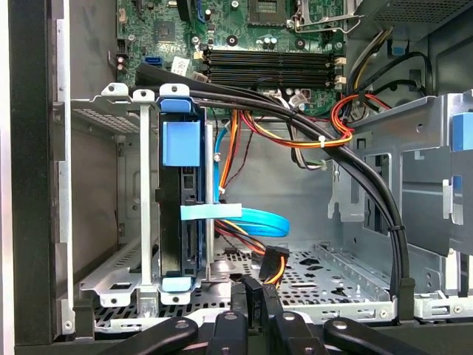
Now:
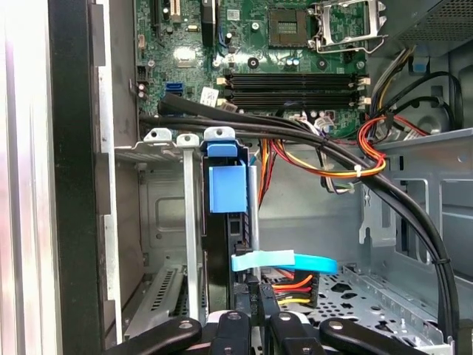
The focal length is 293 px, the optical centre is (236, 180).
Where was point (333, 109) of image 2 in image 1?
[309, 88]
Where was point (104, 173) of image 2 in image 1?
[60, 121]
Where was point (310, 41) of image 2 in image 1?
[288, 21]
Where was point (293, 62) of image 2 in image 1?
[271, 40]
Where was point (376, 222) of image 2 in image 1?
[345, 198]
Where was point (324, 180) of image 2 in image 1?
[294, 154]
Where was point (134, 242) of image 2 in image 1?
[108, 210]
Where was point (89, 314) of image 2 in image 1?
[39, 253]
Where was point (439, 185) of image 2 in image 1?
[400, 157]
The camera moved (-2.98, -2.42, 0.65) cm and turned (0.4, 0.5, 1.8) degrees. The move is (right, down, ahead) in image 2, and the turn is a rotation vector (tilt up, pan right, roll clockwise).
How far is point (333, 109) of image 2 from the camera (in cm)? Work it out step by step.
In image 1: (309, 88)
Lens distortion: small
Corrected for the turn = (309, 88) rotated by (-0.4, -0.5, -1.8) degrees = (303, 88)
Disparity in x = 303 - 333 = -30 px
Pixels from centre = 303 - 236 = 67 px
Depth = (focal length * move right - pixels from centre * move ahead) / disparity = (293 * (-2.98) - 67 * 0.65) / (-30) = (-873.14 - 43.55) / (-30) = -916.69 / (-30) = 30.6 cm
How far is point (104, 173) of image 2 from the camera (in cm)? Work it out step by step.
In image 1: (60, 121)
Lens distortion: small
Corrected for the turn = (60, 121) rotated by (-0.4, -0.5, -1.8) degrees = (55, 128)
Disparity in x = 55 - 104 = -49 px
Pixels from centre = 55 - 236 = -181 px
Depth = (focal length * move right - pixels from centre * move ahead) / disparity = (293 * (-2.98) - (-181) * 0.65) / (-49) = (-873.14 - (-117.65)) / (-49) = -755.49 / (-49) = 15.4 cm
